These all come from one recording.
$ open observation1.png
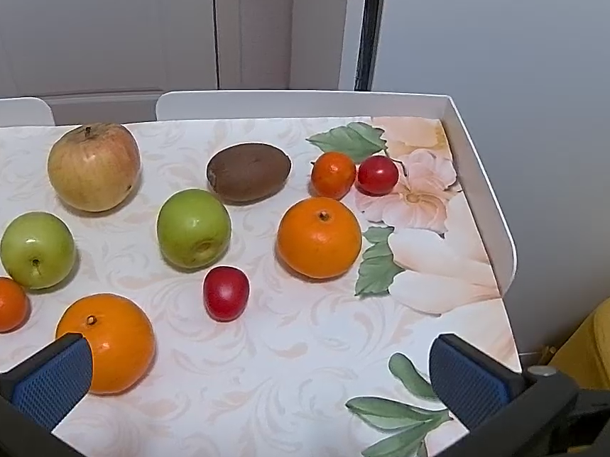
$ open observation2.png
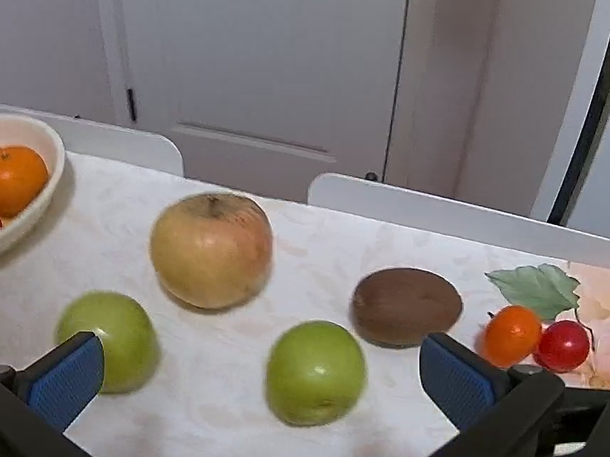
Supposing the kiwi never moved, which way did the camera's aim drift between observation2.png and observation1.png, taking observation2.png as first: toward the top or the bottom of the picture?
the bottom
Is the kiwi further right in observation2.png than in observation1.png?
yes
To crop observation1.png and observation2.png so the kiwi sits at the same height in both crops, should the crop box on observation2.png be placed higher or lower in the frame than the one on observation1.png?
lower
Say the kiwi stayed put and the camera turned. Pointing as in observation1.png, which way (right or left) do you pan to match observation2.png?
left
